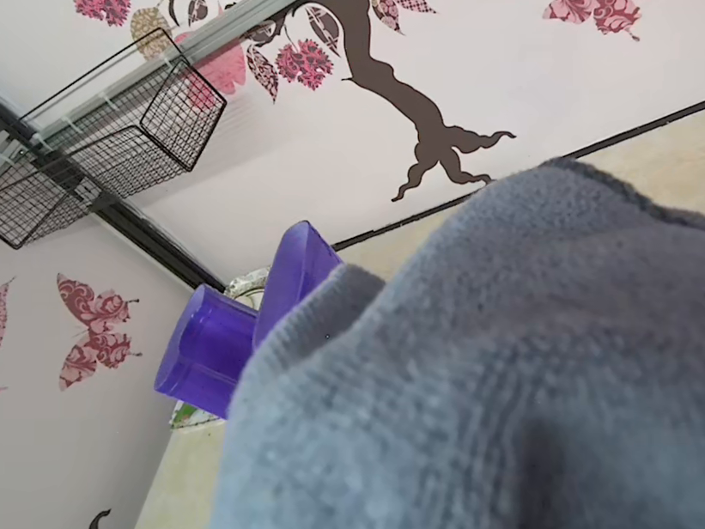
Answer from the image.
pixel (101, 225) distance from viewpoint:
1182 mm.
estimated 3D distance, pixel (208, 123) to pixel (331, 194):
229 mm.
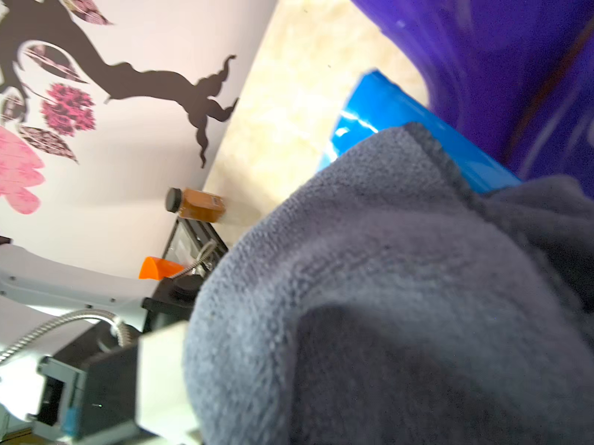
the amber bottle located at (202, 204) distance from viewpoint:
450 mm.
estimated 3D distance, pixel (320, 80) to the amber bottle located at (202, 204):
282 mm.
